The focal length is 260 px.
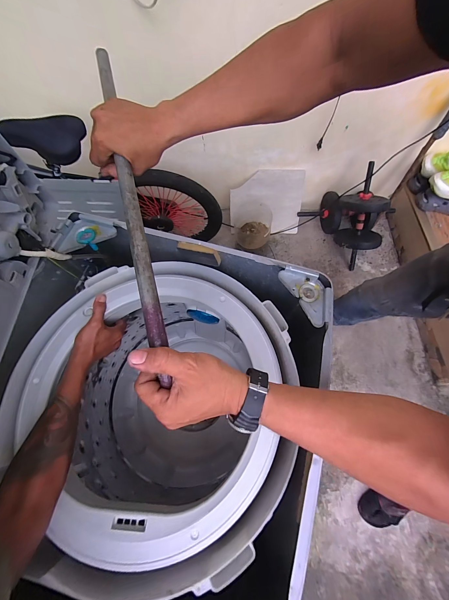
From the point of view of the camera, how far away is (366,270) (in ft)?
4.155

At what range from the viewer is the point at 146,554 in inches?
15.37

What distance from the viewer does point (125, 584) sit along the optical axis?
382 millimetres

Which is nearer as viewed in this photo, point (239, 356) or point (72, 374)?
point (72, 374)

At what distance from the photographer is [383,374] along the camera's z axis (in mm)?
1117

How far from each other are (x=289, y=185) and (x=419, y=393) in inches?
42.78

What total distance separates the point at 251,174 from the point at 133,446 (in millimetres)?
1182

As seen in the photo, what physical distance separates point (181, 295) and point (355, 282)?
1058 mm

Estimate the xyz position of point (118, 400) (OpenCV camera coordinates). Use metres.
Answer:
(-0.304, 0.283, 0.817)

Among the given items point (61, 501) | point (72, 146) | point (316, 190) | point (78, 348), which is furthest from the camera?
point (316, 190)

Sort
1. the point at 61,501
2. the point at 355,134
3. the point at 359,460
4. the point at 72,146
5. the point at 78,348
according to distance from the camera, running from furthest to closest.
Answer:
the point at 355,134, the point at 72,146, the point at 78,348, the point at 61,501, the point at 359,460

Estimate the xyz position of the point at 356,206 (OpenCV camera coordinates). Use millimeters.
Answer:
(562, -401, 1016)

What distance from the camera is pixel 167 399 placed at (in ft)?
0.929

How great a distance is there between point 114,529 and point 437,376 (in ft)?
4.125

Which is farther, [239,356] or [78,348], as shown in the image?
[239,356]

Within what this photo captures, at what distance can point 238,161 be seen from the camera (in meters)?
1.139

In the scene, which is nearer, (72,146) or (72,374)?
(72,374)

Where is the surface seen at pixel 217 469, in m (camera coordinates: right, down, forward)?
(-0.012, 0.469, 0.787)

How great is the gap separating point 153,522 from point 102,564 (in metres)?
0.073

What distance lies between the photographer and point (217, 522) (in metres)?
0.395

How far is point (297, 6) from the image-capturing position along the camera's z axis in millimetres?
627

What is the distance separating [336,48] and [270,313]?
0.381 metres

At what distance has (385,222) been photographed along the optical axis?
133.9cm
